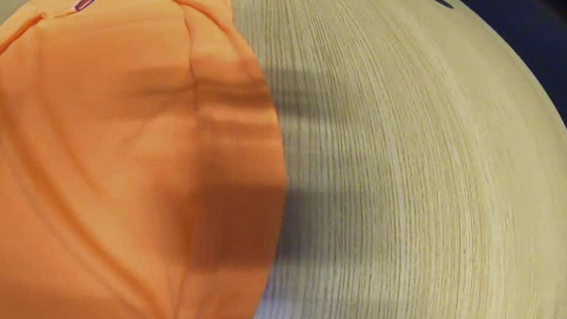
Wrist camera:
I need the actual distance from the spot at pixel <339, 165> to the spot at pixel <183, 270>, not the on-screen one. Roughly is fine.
Roughly 103 millimeters.
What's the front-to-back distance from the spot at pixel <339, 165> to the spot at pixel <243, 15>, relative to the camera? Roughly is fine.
Roughly 65 millimeters.
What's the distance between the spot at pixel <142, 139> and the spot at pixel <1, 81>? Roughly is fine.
Roughly 152 millimeters.
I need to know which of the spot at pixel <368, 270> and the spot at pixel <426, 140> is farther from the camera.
The spot at pixel <426, 140>.
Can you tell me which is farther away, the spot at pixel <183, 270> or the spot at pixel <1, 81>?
The spot at pixel <1, 81>.
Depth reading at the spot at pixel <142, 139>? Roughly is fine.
Roughly 152 millimeters.
